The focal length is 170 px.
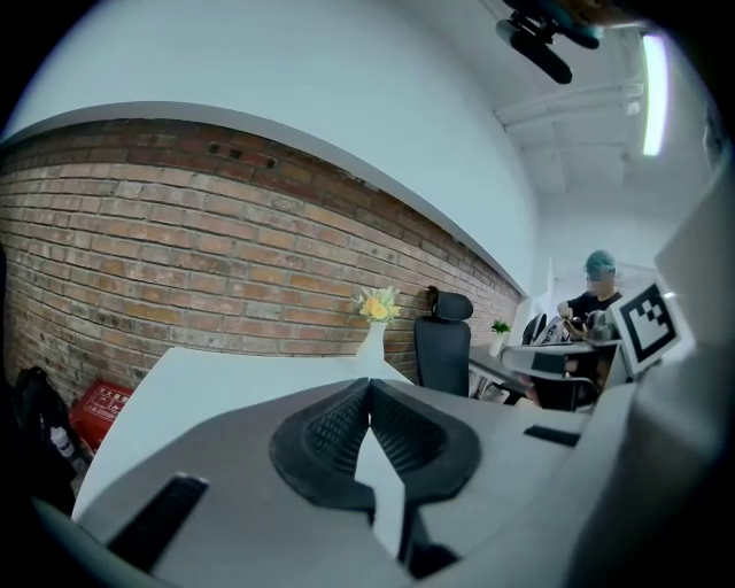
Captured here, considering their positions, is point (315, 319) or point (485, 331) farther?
point (485, 331)

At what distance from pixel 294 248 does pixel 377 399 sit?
0.537 meters

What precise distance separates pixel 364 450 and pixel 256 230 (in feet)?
2.074

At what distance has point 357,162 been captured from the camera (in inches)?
18.14

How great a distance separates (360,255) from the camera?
2.142 ft

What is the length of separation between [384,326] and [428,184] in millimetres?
574

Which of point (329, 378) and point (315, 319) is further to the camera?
point (315, 319)

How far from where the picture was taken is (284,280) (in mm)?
529

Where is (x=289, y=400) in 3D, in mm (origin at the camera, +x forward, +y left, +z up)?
(76, 39, -55)

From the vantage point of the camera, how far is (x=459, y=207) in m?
0.722

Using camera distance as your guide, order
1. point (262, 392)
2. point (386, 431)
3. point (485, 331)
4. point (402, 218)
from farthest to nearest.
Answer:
point (485, 331)
point (402, 218)
point (262, 392)
point (386, 431)

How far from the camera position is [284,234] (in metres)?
0.504

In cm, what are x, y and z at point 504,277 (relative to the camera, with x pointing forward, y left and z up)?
(137.5, -129.7, 14.8)

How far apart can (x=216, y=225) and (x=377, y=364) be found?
0.679 metres

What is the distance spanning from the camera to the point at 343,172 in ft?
1.828

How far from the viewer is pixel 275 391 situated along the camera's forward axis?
0.386 m

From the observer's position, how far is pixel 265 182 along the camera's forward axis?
0.440m
